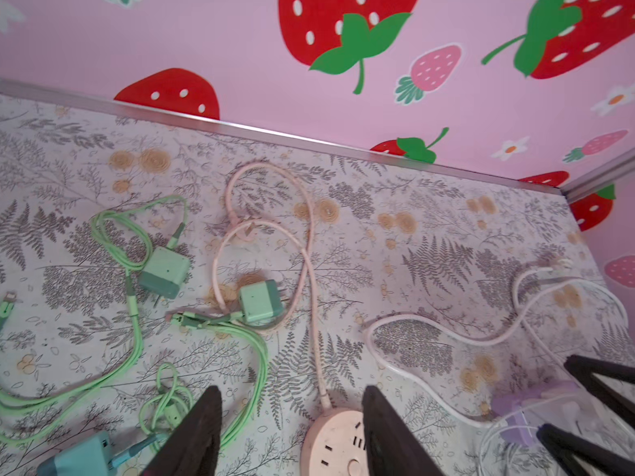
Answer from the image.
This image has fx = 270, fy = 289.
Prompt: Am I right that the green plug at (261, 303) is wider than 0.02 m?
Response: yes

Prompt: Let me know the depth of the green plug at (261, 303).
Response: ~32.2 cm

